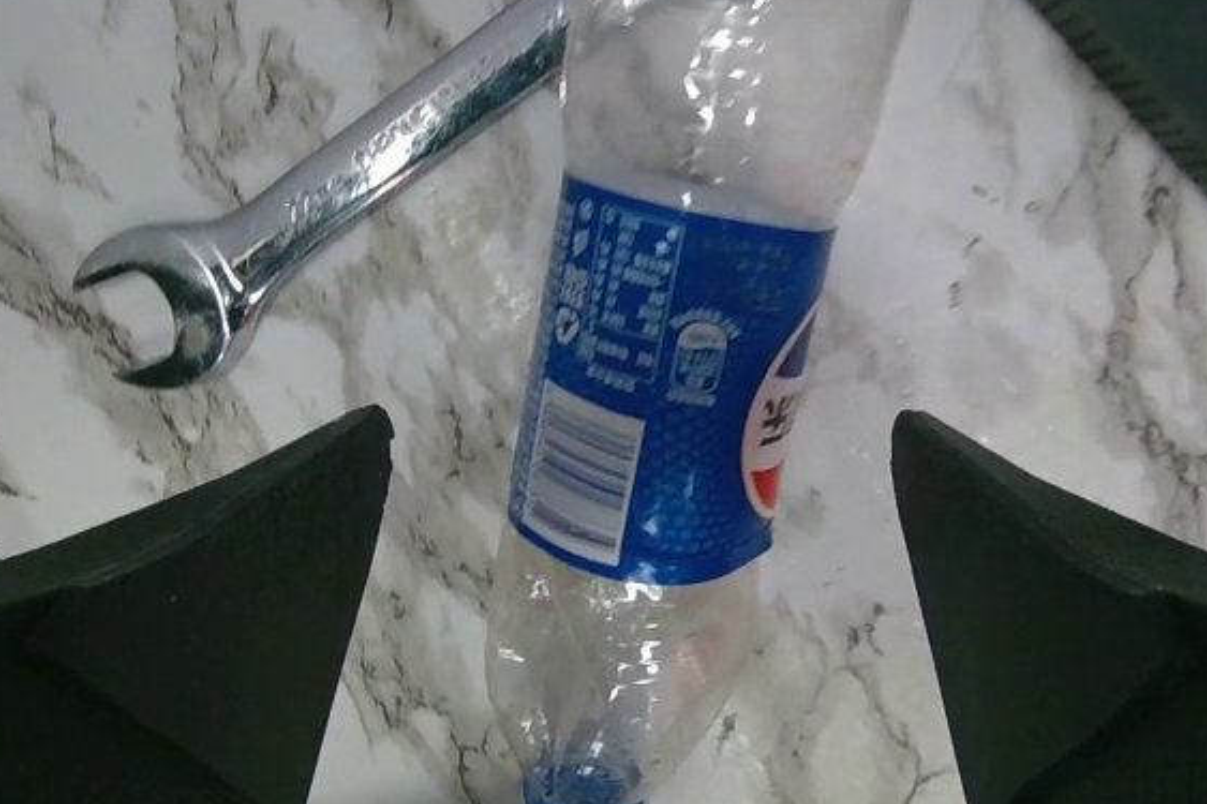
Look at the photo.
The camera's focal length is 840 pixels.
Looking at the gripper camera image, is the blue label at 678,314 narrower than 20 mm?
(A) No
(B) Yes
(A) No
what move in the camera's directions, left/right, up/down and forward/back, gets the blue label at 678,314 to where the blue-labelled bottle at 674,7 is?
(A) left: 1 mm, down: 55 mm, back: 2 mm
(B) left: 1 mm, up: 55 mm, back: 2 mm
(B) left: 1 mm, up: 55 mm, back: 2 mm
